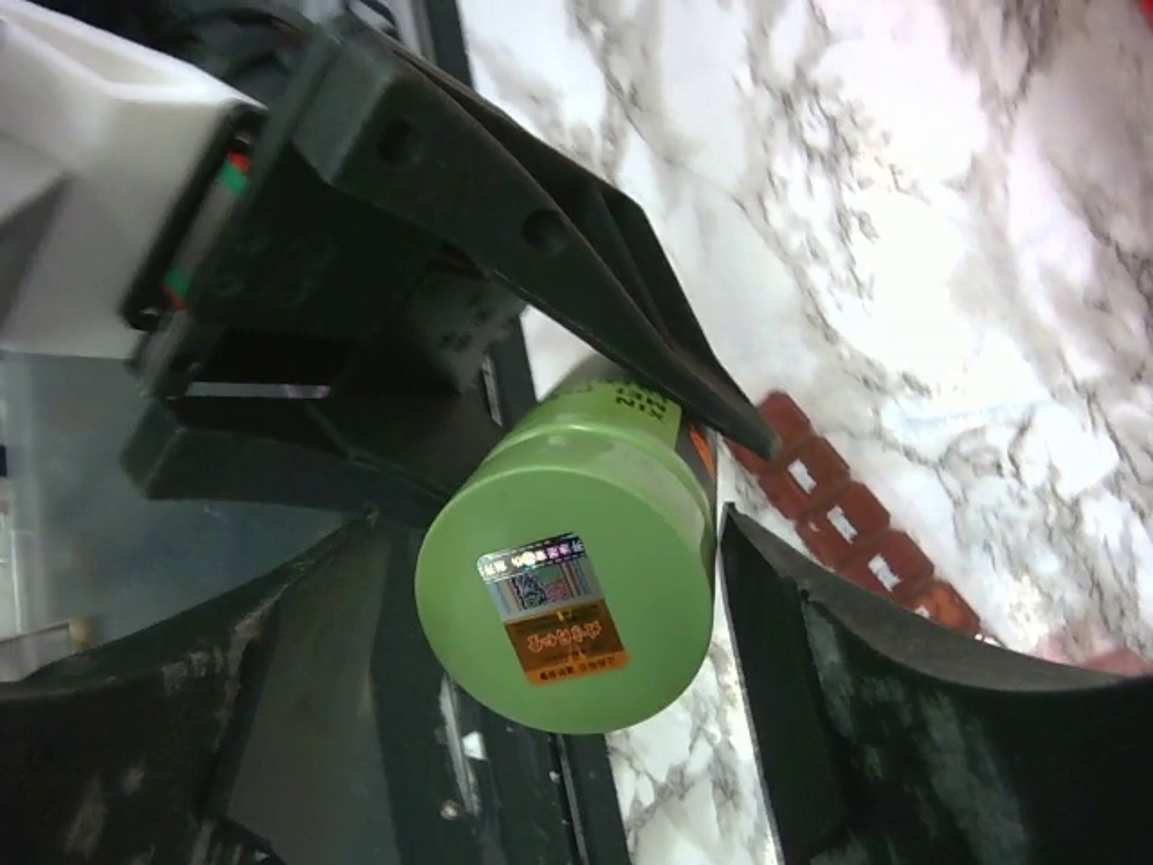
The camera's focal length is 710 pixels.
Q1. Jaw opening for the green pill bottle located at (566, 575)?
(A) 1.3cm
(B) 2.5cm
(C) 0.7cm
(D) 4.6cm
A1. D

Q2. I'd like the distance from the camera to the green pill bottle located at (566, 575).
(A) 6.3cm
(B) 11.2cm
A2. B

